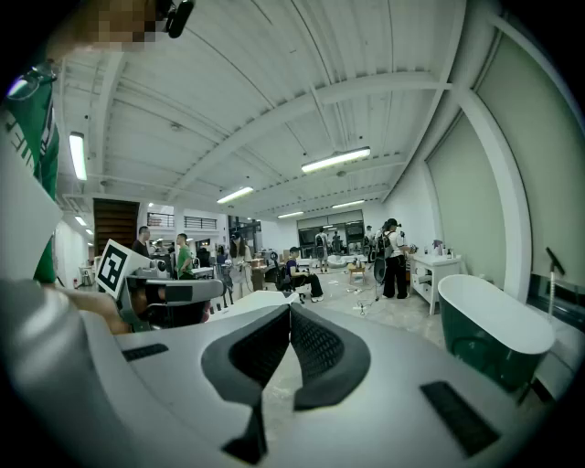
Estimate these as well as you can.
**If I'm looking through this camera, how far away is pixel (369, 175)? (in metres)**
3.36 meters

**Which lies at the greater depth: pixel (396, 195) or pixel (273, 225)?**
pixel (273, 225)

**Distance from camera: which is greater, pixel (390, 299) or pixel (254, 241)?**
pixel (254, 241)

